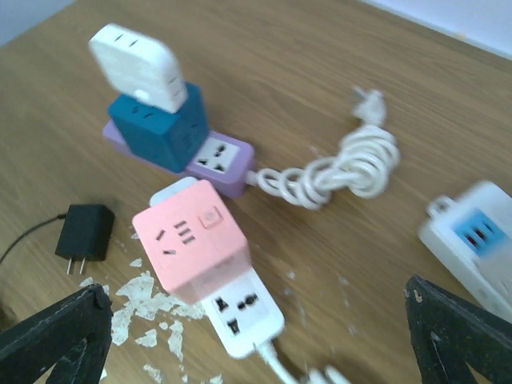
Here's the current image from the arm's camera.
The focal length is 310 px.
The pink cube socket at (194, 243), when compared with the white power strip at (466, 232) in the photo, sits on the left.
To reach the white power strip, the black plug would have to move horizontally in the image, toward the right.
